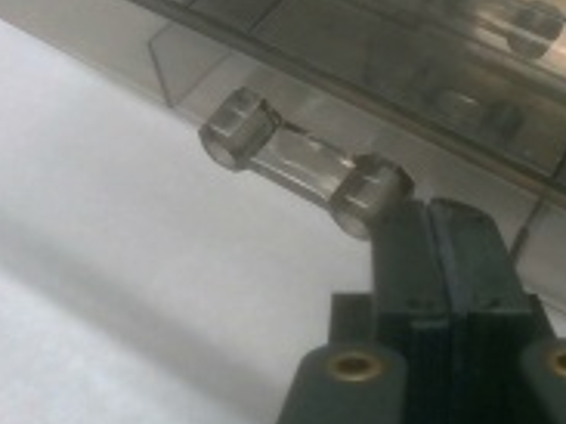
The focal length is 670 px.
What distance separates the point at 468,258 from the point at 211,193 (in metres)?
0.13

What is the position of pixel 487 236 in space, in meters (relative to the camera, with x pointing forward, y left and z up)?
(0.089, -0.028, -0.003)

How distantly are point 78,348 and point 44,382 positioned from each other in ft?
0.04

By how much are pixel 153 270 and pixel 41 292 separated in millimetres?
30

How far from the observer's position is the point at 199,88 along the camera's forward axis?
0.10m

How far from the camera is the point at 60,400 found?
0.572 ft

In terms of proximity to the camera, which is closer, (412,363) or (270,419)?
(412,363)

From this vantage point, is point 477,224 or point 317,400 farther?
point 477,224

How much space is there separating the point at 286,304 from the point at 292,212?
0.100 ft

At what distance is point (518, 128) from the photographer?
193 mm

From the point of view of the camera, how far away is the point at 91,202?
208 mm

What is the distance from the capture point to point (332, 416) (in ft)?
0.21

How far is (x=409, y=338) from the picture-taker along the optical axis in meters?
0.08

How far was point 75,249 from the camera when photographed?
0.653ft

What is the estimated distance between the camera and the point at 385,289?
3.20 inches

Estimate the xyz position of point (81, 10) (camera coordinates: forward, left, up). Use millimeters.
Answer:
(122, 35, 35)

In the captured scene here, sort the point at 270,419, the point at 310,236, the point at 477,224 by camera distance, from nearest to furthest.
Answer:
the point at 477,224 → the point at 270,419 → the point at 310,236

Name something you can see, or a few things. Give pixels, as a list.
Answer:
- clear handle (301, 162)
